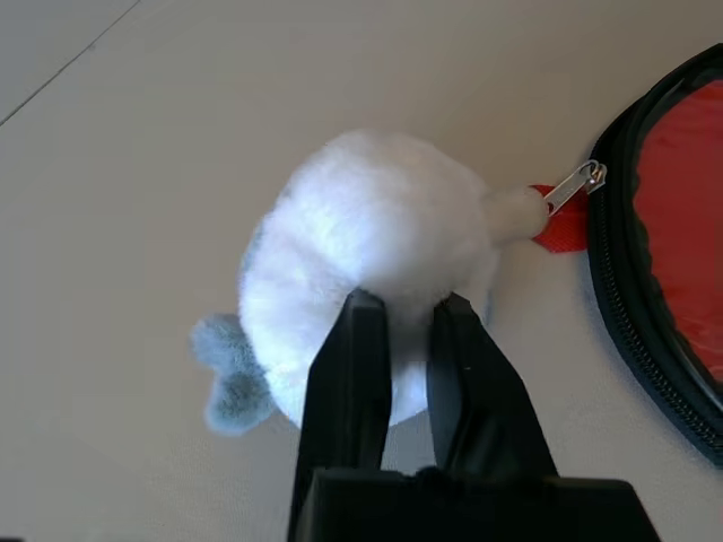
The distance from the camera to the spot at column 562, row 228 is 0.17 meters.
